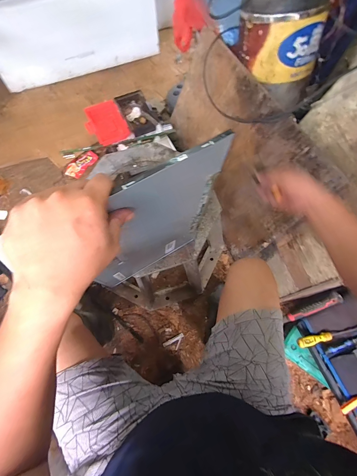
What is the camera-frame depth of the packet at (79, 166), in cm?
117.7
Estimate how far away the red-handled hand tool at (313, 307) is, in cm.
81.4
